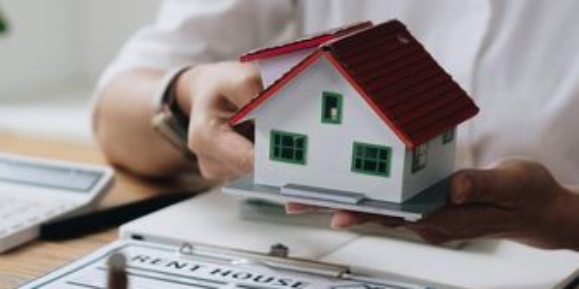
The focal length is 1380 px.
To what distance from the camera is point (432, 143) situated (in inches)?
42.9

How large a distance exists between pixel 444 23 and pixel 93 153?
0.44 m

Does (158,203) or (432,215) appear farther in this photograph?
(158,203)

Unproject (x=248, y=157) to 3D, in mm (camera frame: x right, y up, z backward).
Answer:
(-35, -11, -1156)

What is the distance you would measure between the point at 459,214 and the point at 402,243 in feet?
0.45

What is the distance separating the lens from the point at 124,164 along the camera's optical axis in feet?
4.97

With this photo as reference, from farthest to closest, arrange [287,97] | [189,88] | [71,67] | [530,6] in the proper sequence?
[71,67] > [530,6] > [189,88] > [287,97]

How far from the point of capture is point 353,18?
5.46 ft

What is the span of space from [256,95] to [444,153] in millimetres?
170

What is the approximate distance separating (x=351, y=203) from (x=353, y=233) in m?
0.23

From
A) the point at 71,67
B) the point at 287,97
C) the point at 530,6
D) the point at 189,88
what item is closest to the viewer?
the point at 287,97

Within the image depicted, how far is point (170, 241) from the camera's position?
1235mm

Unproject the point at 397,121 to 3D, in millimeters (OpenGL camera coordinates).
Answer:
(81, 17, -1039)

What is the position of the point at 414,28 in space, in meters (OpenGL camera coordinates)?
(0.15, 0.14, -1.64)

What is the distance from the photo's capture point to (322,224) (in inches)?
51.3

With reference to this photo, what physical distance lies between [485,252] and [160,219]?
30cm

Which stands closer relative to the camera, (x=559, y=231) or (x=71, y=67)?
(x=559, y=231)

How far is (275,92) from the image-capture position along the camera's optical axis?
1.10m

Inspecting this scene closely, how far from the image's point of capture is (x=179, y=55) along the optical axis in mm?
1609

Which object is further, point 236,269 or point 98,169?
point 98,169

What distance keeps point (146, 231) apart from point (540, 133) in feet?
1.80

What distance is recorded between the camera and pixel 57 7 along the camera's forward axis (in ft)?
10.4

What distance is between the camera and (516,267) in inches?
46.3
